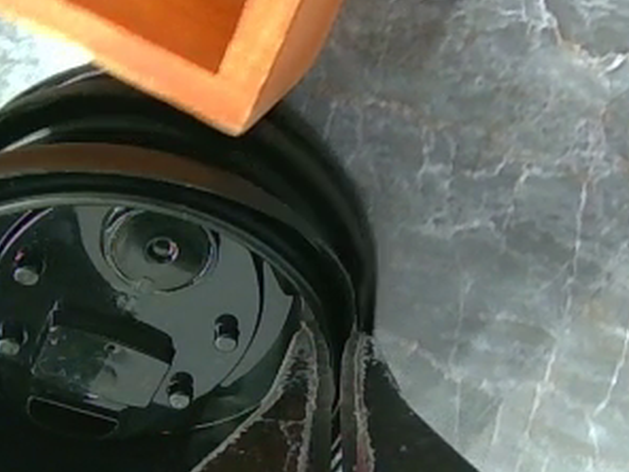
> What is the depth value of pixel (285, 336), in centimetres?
16.0
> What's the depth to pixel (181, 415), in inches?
6.6
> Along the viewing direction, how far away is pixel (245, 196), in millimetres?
135
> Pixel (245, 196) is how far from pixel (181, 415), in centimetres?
5.6
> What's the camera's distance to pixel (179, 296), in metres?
0.158
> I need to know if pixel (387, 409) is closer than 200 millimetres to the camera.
Yes.
